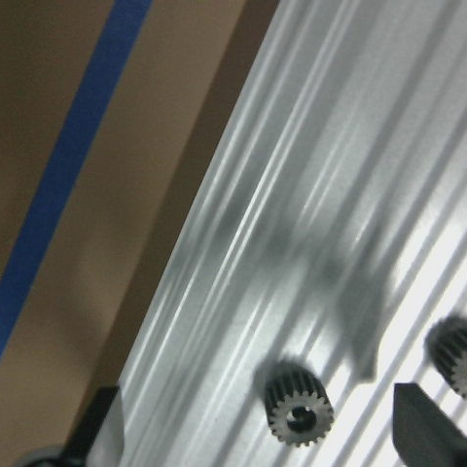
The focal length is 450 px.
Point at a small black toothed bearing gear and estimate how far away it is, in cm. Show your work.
Pixel: (299, 408)
Edges: (283, 374), (310, 440)
Size in pixels = √((310 − 283)² + (440 − 374)²) = 71 px
Real size ≈ 2.4 cm
Depth = focal length × real size / size in pixels = 450 × 2.4 / 71 = 15.2 cm
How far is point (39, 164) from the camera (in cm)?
14.3
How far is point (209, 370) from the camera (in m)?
0.16
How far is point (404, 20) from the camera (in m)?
0.13
